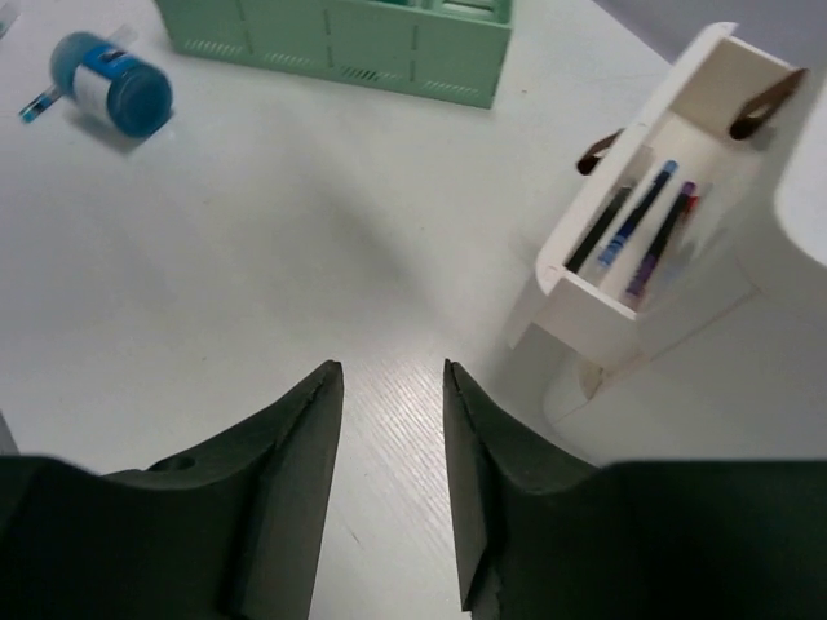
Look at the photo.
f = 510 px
Is it false that the brown handle at (765,103) sits left of the photo's centre?
Yes

If I stand where the camera is, which way do I move my hand to go from the brown handle at (765,103) to the blue cylindrical jar at (110,83), right or left?
Left

Would an on-camera flash light the brown handle at (765,103) more strongly than the blue cylindrical jar at (110,83)?
Yes

